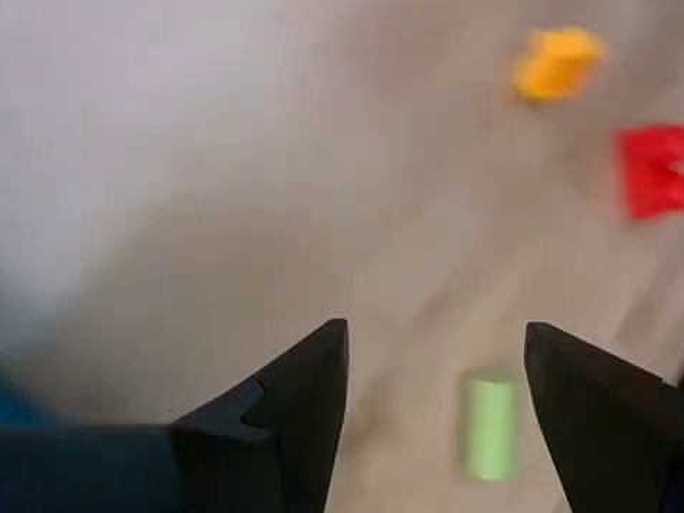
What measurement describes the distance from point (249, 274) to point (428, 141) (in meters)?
0.120

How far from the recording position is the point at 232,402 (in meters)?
0.068

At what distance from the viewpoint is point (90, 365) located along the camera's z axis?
0.214 m

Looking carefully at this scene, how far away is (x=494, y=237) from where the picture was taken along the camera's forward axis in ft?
0.914

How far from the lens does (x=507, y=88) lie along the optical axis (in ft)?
0.883

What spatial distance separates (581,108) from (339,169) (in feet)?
0.563

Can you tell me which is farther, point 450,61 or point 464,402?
point 464,402

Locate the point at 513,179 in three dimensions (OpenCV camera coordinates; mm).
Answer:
(105, -47, 278)

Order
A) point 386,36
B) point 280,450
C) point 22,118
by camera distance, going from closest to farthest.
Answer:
point 280,450, point 22,118, point 386,36

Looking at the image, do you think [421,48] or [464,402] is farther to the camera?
[464,402]

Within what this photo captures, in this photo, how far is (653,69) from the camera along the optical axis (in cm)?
30.8

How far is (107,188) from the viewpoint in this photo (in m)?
0.208

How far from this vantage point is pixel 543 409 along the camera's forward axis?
0.089 metres

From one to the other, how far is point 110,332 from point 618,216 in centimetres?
32.0

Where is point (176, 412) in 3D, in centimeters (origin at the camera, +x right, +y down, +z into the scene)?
(-7.8, 7.5, 22.8)

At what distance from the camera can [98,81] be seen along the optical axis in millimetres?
202

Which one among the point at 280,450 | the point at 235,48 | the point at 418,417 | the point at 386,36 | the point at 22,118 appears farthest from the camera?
the point at 418,417

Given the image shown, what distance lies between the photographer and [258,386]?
72mm

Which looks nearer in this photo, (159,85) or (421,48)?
(159,85)

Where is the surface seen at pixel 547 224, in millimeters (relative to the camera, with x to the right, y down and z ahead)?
(134, -21, 292)

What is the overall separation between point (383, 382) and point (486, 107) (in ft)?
0.557

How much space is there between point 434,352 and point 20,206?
0.699 ft

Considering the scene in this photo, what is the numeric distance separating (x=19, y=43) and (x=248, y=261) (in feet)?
0.404
